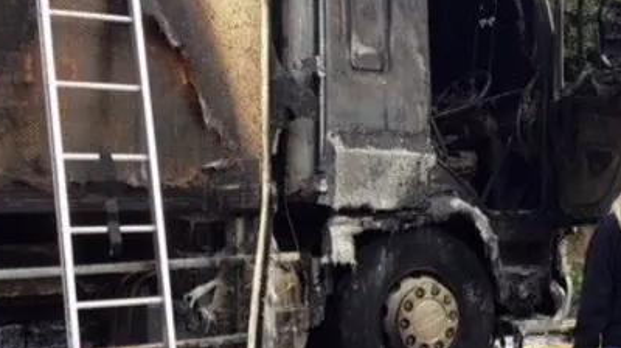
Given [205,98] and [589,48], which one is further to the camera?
[589,48]

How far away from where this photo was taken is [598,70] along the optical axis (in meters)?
5.82

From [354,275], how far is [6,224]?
1770 millimetres

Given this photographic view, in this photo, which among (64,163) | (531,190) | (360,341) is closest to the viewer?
(64,163)

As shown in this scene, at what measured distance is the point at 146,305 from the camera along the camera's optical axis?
4406mm

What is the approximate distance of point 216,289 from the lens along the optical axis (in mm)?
4687

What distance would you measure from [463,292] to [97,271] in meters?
2.30

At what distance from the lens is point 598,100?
5759 millimetres

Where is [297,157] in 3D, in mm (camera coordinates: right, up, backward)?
(-67, 82, -5050)

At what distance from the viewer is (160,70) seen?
177 inches

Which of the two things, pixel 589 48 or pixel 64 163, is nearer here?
pixel 64 163

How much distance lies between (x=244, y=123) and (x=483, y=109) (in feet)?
7.76

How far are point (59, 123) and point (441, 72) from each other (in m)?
3.36

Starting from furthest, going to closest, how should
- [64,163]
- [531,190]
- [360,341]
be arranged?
1. [531,190]
2. [360,341]
3. [64,163]

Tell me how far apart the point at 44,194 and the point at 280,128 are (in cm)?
123

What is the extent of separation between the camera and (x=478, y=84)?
22.0 ft

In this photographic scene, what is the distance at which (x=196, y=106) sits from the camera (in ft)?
15.0

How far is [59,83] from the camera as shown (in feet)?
13.1

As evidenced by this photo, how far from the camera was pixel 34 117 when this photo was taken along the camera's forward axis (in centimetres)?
417

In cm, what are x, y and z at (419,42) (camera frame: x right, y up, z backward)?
(59, 71, -542)

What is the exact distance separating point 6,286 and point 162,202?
976mm

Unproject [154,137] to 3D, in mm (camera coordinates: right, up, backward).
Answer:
(-669, 156, -4295)
